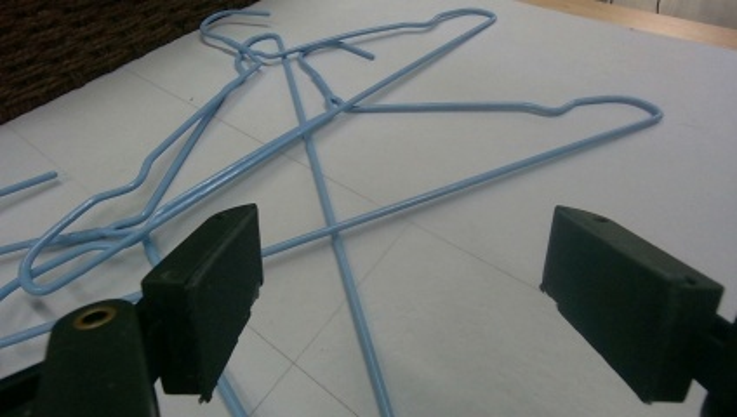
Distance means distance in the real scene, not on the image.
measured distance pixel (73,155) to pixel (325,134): 167 millimetres.
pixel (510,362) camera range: 159 millimetres.
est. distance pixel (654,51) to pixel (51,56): 475 millimetres.
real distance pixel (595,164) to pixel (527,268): 96 millimetres.
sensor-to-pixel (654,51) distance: 315 millimetres.
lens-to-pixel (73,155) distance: 248 millimetres.
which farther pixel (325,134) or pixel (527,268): Pixel (325,134).
